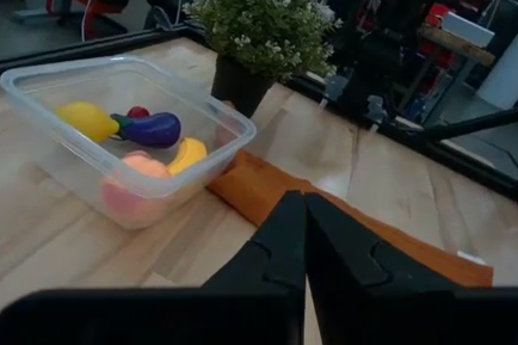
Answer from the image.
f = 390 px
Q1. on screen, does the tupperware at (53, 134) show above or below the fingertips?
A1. above

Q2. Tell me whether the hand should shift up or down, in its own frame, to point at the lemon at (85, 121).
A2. down

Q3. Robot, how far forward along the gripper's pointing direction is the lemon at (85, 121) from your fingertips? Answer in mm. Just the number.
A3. 224

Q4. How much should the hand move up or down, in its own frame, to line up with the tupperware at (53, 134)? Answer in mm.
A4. down by 28

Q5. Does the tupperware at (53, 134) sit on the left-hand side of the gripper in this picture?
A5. yep

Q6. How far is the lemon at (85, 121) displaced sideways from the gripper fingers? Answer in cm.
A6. left by 17.0

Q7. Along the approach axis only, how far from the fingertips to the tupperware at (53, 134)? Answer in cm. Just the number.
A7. 15.6

